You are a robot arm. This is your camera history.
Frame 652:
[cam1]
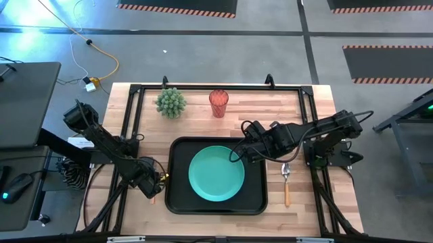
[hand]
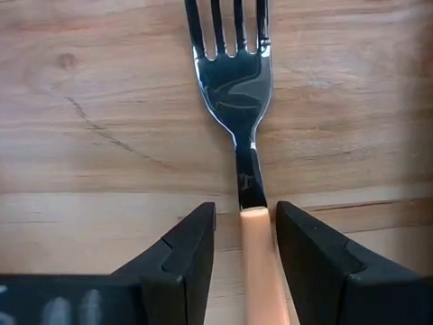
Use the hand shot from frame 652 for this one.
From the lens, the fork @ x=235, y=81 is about 92 millimetres away.
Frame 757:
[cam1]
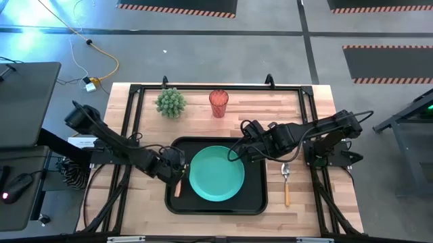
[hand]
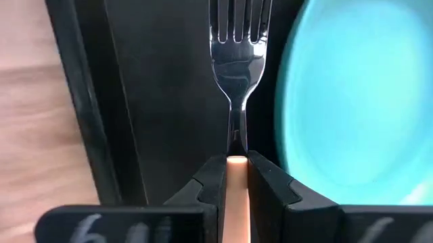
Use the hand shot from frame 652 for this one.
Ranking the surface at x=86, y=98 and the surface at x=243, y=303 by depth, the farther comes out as the surface at x=243, y=303.
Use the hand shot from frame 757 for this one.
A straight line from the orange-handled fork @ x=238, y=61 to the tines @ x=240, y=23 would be 16 millimetres long.
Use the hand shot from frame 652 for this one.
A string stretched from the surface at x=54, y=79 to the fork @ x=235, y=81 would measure 59 millimetres.
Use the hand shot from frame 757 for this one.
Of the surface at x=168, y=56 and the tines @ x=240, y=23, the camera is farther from the surface at x=168, y=56.
